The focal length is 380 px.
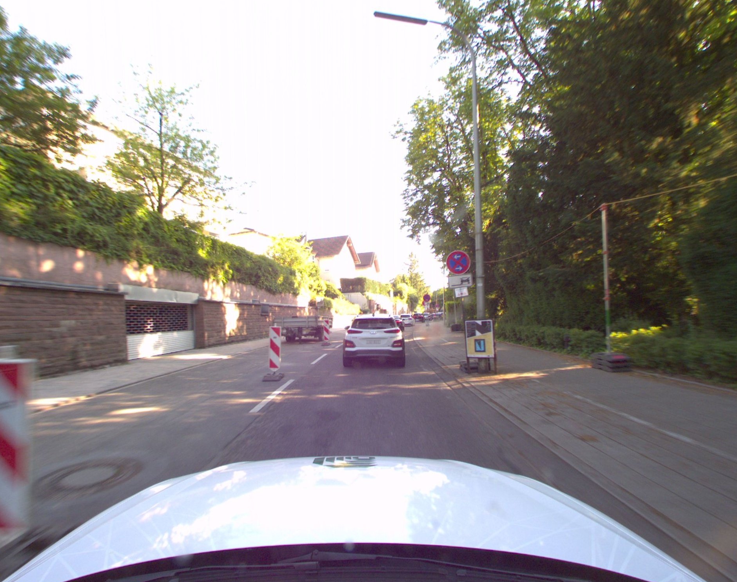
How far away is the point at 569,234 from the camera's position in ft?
36.7

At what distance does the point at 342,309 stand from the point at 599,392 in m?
42.5

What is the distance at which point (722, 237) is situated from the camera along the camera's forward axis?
23.7 ft

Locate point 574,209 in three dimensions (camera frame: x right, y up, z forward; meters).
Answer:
(5.92, 2.30, 11.77)

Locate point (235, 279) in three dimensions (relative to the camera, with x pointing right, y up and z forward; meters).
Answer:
(-8.25, 0.67, 22.64)

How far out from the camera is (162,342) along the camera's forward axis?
14.8 meters

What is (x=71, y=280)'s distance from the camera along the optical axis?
10591 millimetres

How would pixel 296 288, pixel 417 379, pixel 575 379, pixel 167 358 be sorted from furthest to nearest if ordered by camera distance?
pixel 296 288 → pixel 167 358 → pixel 417 379 → pixel 575 379

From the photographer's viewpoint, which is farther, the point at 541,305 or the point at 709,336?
the point at 541,305

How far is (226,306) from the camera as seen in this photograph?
20.0 metres

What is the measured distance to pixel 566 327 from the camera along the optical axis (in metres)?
11.8

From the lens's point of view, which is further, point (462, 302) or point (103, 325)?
point (462, 302)

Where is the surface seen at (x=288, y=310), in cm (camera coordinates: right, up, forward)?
(-677, -164, 3103)

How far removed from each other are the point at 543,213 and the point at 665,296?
12.9 feet

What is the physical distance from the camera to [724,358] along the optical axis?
644cm

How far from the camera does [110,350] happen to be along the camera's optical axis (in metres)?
11.2

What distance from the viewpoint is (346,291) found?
208 ft

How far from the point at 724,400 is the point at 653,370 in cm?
248

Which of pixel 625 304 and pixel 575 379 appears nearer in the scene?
pixel 575 379

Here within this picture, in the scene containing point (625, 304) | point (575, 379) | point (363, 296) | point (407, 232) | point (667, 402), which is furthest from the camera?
point (363, 296)

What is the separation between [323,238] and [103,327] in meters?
60.3

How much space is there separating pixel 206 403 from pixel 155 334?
31.9 feet

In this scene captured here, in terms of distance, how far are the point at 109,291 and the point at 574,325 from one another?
591 inches
